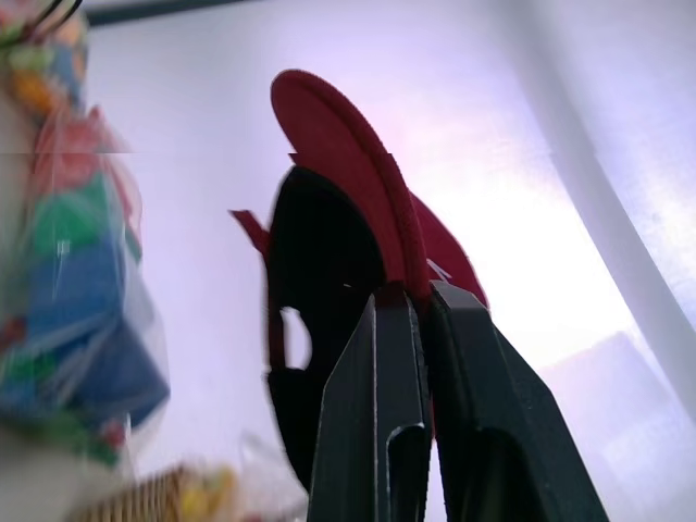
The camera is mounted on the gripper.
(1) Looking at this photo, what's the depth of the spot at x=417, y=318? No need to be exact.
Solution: 85 mm
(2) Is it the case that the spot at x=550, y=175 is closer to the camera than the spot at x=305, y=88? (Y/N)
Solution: N
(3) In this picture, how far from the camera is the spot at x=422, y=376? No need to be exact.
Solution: 66 mm
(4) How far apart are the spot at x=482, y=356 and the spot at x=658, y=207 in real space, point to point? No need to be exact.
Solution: 1100 mm
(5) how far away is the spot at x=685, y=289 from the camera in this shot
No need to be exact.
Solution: 881 mm
